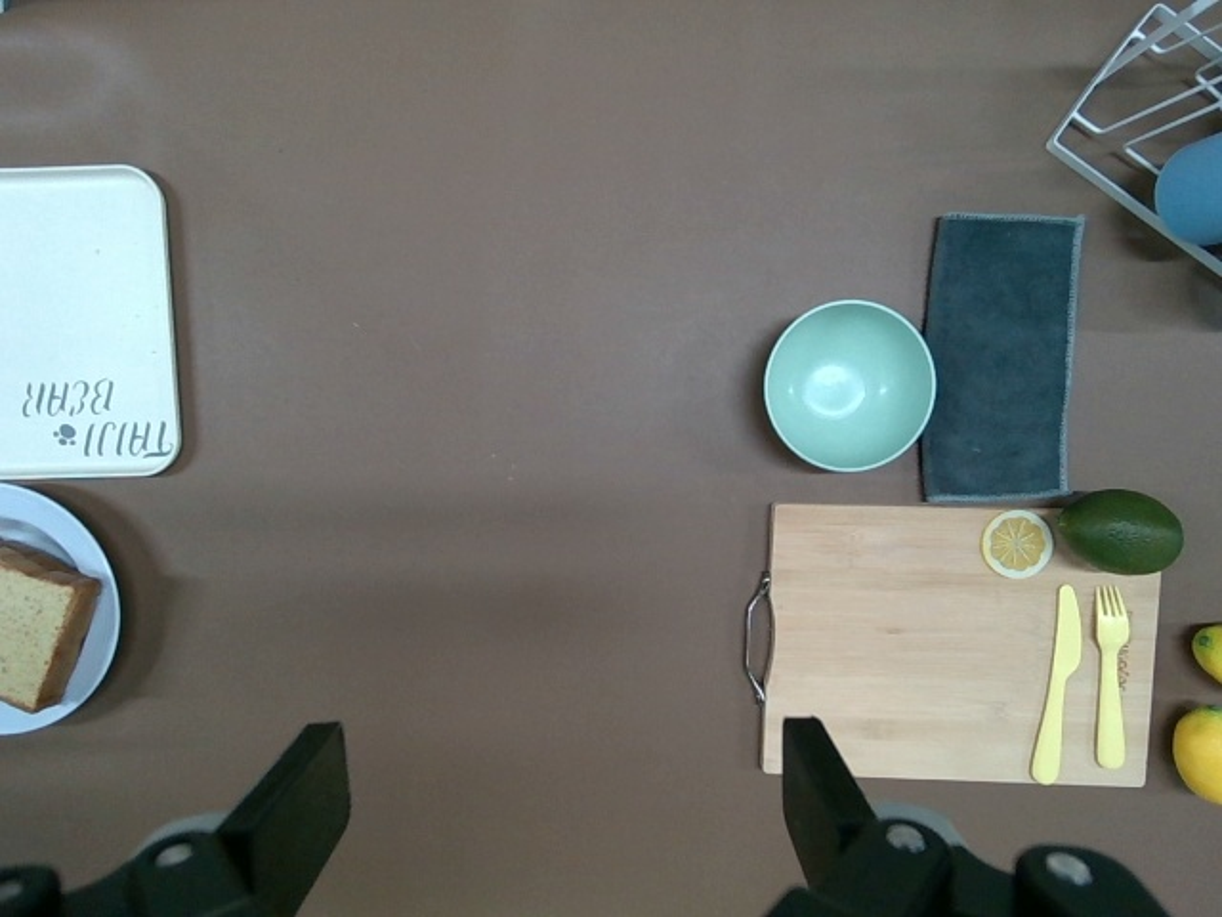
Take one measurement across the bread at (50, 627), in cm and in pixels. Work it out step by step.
Real size ~ 12.3 cm
Opposite edges: (50, 556), (50, 705)
Size in the image = 705 - 556 = 149 px
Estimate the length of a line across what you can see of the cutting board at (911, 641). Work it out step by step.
Real size ~ 32.5 cm
Opposite edges: (772, 635), (1153, 652)
Size in the image = sqrt((1153 - 772)**2 + (652 - 635)**2) = 381 px
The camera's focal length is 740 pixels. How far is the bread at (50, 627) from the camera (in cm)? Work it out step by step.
Distance from the camera = focal length * real size / size in the image = 740 * 12.3 / 149 = 61.1 cm
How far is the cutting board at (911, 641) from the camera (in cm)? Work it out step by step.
Distance from the camera = focal length * real size / size in the image = 740 * 32.5 / 381 = 63.1 cm
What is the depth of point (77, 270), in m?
0.635
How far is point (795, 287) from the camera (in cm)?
61.9
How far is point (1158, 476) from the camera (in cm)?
62.0
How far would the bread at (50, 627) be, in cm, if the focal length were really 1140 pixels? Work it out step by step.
Distance from the camera = focal length * real size / size in the image = 1140 * 12.3 / 149 = 94.1 cm
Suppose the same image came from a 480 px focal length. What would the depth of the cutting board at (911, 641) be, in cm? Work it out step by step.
Distance from the camera = focal length * real size / size in the image = 480 * 32.5 / 381 = 40.9 cm
